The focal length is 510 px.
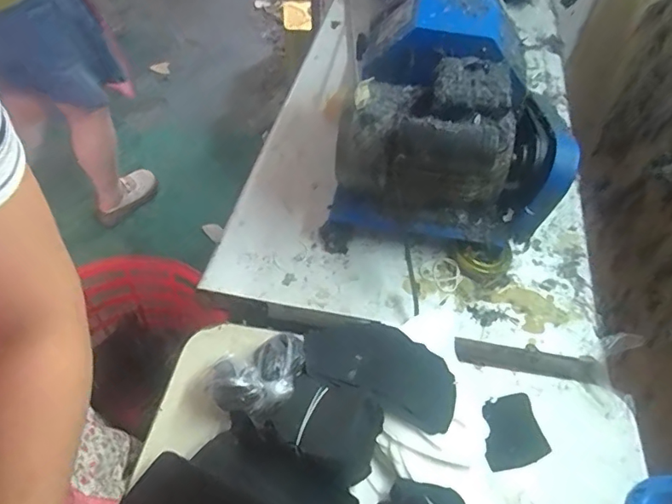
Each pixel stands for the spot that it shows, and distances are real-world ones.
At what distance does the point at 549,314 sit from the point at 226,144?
5.130 feet

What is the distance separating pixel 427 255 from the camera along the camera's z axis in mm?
702

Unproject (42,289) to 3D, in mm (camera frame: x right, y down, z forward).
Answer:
(-206, 26, 365)

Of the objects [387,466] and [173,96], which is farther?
[173,96]

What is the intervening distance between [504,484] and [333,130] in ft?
1.915

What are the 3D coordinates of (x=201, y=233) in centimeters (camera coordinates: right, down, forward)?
(-44.7, -6.1, 172.0)

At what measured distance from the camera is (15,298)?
1.185ft

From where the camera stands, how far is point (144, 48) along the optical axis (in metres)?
2.191

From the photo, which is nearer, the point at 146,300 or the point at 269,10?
the point at 146,300

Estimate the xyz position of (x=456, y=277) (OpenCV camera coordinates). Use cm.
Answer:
(16.0, 3.3, 67.5)

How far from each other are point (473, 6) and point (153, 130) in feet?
5.039

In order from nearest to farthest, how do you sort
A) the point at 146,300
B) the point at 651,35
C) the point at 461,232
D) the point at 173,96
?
1. the point at 461,232
2. the point at 651,35
3. the point at 146,300
4. the point at 173,96

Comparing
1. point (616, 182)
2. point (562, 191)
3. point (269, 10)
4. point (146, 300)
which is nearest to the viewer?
point (562, 191)

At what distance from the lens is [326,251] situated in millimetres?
704

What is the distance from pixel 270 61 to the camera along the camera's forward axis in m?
2.174

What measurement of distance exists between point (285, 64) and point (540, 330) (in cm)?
178.5

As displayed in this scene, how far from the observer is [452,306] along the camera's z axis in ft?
2.137

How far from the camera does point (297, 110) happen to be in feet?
3.019

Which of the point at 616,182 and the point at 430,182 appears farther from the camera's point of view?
the point at 616,182

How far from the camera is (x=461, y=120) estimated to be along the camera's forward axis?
0.565 meters

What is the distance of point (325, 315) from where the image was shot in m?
0.644

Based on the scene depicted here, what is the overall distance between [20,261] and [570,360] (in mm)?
572

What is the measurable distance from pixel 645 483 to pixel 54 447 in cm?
55.3
